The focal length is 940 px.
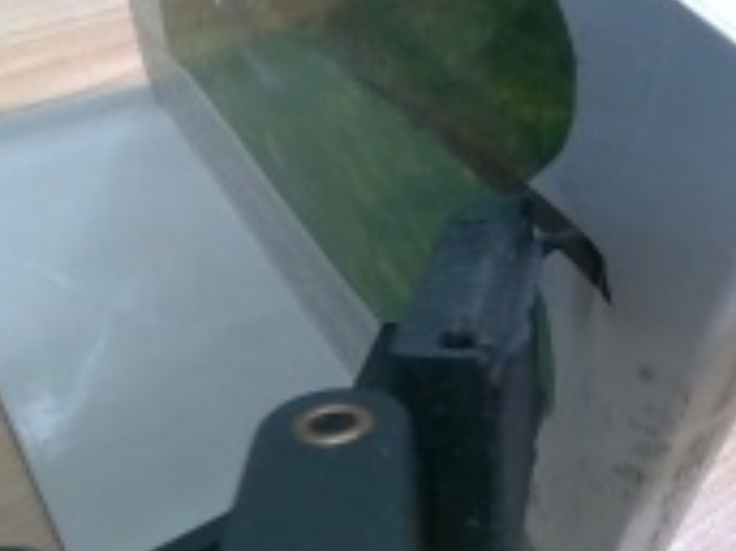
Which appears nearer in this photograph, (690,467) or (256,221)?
(690,467)

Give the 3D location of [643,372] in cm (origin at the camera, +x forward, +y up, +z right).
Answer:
(9.3, -1.0, 2.8)

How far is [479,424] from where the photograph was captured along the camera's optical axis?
0.072 m

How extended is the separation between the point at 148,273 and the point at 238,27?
0.062 meters

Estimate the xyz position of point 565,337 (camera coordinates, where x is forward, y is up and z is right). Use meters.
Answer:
(0.104, -0.007, 0.022)

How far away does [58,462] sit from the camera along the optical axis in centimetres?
19.0

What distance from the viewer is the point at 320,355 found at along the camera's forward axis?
0.671ft

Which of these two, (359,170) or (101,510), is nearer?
(359,170)

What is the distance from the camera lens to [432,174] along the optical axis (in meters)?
0.126

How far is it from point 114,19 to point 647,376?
22.6 cm

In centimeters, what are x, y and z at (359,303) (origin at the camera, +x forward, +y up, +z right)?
(18.3, -0.5, -0.1)

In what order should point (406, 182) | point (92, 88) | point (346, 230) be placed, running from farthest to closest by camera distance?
point (92, 88) → point (346, 230) → point (406, 182)

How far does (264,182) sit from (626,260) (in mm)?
127

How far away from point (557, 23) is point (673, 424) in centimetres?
4.2

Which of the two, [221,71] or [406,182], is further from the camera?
[221,71]

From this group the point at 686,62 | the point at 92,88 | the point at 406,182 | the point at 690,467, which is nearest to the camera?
the point at 686,62

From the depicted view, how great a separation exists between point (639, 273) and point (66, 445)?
0.135 meters

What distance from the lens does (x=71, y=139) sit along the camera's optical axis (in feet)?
0.802

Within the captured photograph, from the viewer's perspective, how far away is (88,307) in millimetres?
212

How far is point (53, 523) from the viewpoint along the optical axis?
0.182 meters

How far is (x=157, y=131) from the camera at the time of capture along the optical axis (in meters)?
0.248

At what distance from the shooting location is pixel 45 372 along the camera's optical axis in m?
0.202

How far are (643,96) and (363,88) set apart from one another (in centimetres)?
6.7
